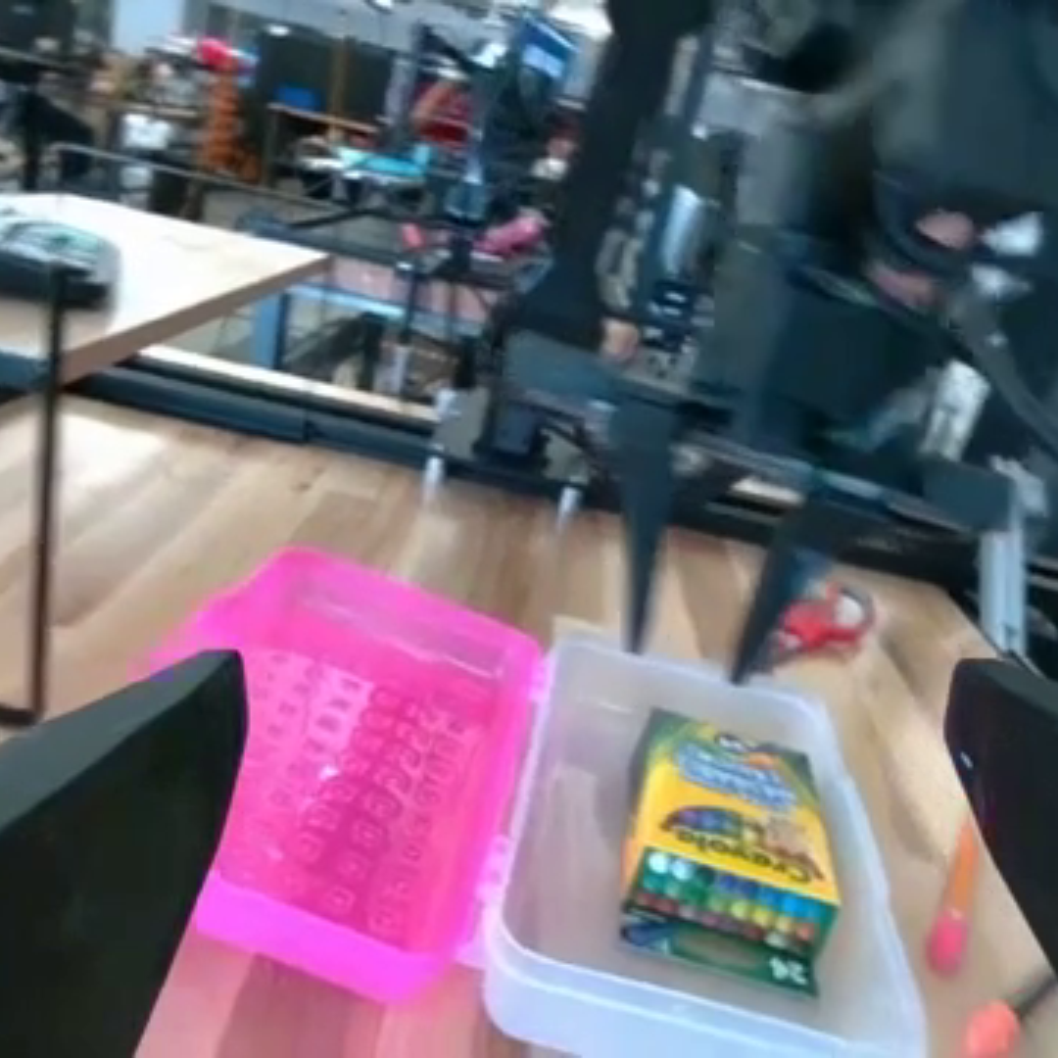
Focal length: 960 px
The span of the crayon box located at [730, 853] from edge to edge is 75mm.
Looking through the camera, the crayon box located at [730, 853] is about 337mm away.
